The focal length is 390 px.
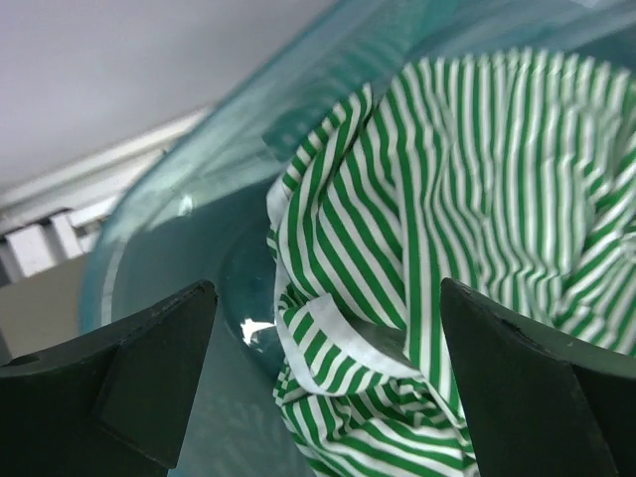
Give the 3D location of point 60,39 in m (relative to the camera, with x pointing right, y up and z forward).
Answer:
(-0.113, 0.086, 0.165)

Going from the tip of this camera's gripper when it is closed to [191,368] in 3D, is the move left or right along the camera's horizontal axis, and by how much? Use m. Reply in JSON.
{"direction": "left", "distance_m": 0.043}

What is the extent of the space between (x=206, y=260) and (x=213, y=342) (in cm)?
5.1

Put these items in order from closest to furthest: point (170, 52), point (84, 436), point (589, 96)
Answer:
1. point (84, 436)
2. point (170, 52)
3. point (589, 96)

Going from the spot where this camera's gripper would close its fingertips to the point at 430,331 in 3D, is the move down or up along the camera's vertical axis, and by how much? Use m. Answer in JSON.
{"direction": "down", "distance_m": 0.021}

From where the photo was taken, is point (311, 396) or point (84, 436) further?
point (311, 396)

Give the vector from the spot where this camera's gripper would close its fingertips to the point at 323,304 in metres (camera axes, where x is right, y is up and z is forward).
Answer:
(-0.001, -0.010, 0.025)

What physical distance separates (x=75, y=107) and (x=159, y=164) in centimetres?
10.9

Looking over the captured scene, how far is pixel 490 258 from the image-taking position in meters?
0.206

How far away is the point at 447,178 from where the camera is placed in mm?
200

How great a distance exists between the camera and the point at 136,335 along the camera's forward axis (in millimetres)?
91

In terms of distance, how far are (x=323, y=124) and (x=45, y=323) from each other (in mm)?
196

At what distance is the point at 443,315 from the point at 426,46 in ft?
0.490

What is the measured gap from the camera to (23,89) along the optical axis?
0.185 meters

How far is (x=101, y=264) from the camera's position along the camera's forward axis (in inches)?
5.64

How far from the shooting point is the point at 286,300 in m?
0.187

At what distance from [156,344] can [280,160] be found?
0.123 meters

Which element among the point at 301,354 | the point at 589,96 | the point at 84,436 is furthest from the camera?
the point at 589,96

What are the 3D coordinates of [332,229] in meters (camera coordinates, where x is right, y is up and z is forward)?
(0.004, 0.005, 0.181)

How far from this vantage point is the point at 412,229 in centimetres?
17.8

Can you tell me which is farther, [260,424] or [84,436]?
[260,424]

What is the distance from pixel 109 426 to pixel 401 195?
5.73 inches

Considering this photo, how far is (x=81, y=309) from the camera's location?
0.143 meters

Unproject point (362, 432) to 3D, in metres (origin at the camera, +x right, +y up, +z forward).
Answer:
(0.019, -0.093, 0.185)

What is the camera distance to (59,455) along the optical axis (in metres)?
0.068

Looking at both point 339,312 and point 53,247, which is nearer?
point 339,312

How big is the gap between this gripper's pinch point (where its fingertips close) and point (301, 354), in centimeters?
4.6
